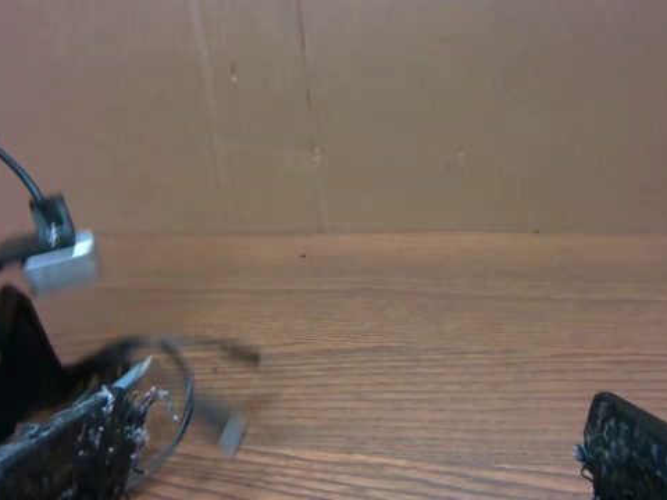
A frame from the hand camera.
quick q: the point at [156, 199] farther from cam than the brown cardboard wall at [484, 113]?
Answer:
yes
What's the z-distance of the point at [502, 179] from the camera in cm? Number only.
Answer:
57.6
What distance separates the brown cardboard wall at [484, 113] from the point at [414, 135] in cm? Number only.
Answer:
9.1
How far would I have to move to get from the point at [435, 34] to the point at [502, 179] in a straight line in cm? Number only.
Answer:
20.0
